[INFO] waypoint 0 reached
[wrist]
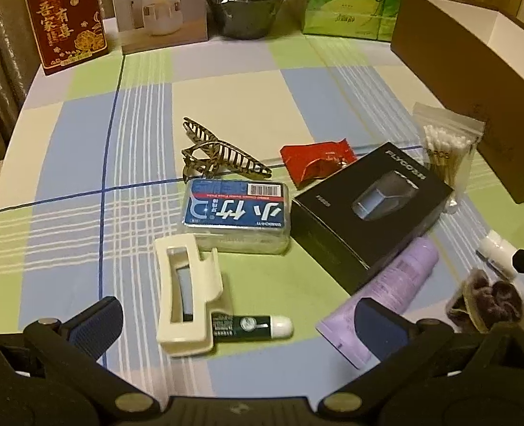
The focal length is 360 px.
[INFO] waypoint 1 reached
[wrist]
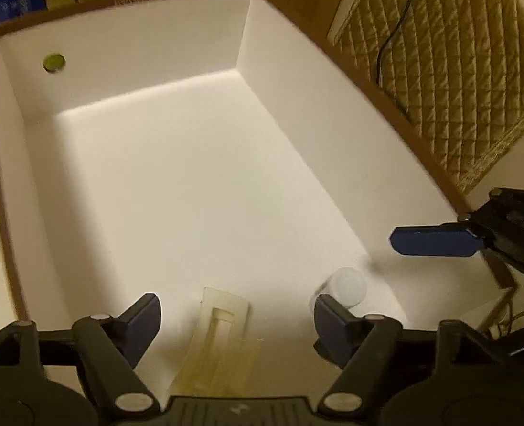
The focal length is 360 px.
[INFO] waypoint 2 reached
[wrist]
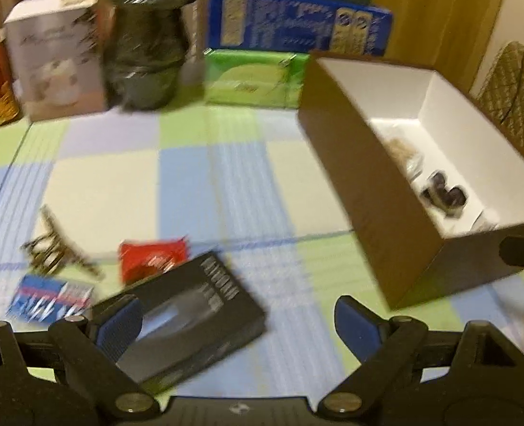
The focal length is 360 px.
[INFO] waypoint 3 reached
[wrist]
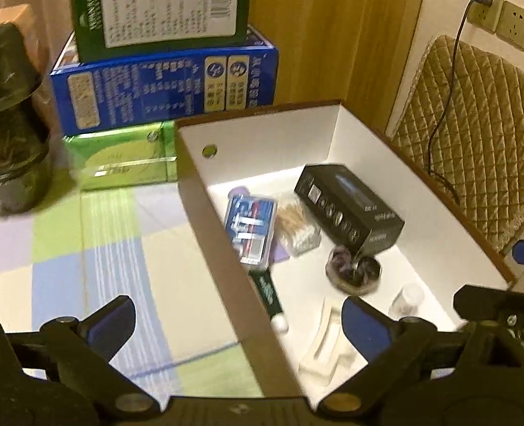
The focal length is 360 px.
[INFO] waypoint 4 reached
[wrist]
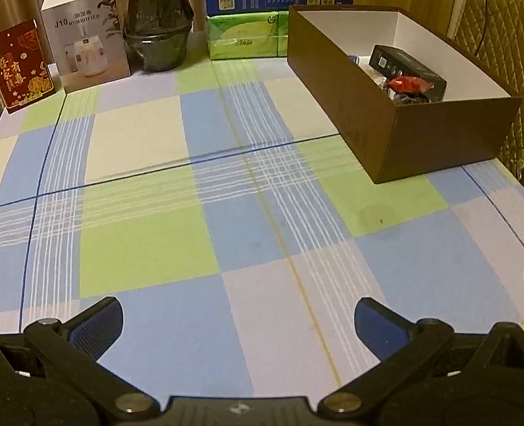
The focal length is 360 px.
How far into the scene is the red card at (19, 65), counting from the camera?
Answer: 495 millimeters
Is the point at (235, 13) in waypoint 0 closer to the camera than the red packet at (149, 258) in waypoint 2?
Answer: no
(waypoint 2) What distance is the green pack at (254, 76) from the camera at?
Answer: 519 millimeters
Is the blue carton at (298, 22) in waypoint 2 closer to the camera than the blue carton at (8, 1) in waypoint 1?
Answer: no
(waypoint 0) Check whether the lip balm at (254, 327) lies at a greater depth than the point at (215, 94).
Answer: no
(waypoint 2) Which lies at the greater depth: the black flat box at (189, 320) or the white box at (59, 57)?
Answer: the white box
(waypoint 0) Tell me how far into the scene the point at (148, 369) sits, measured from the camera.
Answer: 220 millimeters
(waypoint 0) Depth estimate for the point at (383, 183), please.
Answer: 282 millimeters
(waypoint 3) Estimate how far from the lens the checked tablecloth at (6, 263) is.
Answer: 366 millimeters
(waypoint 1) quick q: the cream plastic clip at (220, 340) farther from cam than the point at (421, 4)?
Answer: no
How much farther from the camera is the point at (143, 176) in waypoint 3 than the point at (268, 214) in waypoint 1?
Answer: 172 millimeters
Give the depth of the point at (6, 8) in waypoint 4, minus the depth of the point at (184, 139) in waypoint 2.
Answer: 585 millimeters
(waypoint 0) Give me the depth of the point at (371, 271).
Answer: 240 millimeters
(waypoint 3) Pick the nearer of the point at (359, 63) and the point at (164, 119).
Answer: the point at (164, 119)
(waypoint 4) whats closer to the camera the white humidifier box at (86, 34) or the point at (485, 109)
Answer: the point at (485, 109)
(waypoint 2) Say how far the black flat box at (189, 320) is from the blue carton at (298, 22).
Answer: 429 millimeters
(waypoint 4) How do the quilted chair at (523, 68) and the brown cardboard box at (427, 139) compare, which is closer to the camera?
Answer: the brown cardboard box
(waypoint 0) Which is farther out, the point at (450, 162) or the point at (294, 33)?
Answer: the point at (294, 33)
